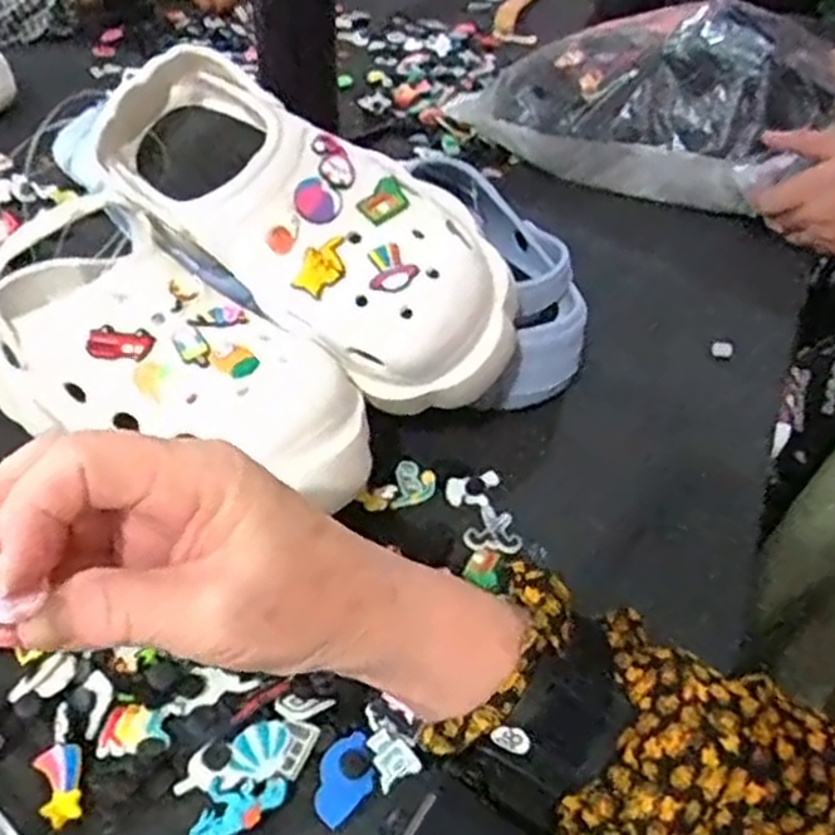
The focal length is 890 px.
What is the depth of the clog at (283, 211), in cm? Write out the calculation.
Opposite edges: (132, 71), (500, 378)
Real span ≈ 26.2 cm
Span in pixels = √((500 − 132)² + (378 − 71)²) = 479 px
Depth = focal length × real span ÷ span in pixels = 890 × 26.2 ÷ 479 = 48.7 cm
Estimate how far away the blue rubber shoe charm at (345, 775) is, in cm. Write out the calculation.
Opposite edges: (342, 737), (342, 827)
Real span ≈ 3.7 cm
Span in pixels = 827 − 737 = 90 px
Depth = focal length × real span ÷ span in pixels = 890 × 3.7 ÷ 90 = 36.6 cm
